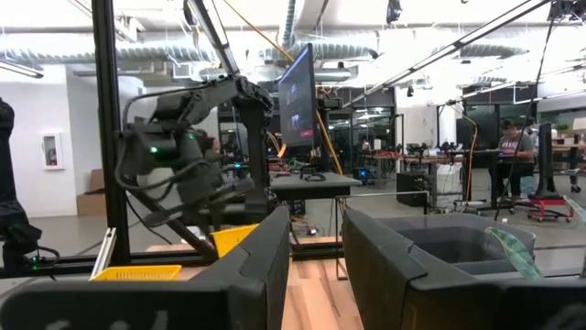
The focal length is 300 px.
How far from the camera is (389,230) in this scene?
3.26 inches

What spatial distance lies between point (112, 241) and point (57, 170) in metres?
4.36

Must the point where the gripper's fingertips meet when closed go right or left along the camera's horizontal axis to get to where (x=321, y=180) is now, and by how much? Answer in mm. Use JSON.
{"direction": "right", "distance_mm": 112}

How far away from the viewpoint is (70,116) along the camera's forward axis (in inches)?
160.79

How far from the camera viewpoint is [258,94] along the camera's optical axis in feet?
2.31

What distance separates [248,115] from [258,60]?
3.90m

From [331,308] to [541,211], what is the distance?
4232mm

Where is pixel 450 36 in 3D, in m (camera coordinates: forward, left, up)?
(4.068, -2.207, 1.802)

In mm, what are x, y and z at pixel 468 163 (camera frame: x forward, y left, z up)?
(3747, -2262, 35)

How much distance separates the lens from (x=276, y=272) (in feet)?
0.22

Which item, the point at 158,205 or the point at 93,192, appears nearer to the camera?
the point at 158,205

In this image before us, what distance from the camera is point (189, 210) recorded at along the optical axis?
48.3 centimetres

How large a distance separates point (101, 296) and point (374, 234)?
2.56 inches

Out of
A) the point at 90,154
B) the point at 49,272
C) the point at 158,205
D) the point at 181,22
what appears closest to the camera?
the point at 158,205

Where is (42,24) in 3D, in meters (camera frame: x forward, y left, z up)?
(3.363, 2.845, 1.627)

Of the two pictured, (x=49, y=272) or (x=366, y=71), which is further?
(x=366, y=71)

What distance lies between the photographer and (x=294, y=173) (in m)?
1.41

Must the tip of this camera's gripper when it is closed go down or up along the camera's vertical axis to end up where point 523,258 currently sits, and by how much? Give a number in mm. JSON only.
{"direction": "down", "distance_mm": 50}

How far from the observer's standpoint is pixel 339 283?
611mm

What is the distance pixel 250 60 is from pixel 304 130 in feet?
11.56

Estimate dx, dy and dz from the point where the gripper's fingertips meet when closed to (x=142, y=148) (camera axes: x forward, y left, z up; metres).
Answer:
(0.313, 0.223, 0.045)

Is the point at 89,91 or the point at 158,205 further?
the point at 89,91

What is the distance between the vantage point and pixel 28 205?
3.99 meters

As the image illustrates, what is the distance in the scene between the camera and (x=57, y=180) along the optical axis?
4.04m

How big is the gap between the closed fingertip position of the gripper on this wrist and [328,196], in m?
1.02

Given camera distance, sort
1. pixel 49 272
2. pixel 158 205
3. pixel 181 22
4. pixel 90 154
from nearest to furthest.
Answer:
1. pixel 158 205
2. pixel 49 272
3. pixel 181 22
4. pixel 90 154

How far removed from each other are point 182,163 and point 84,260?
0.50 m
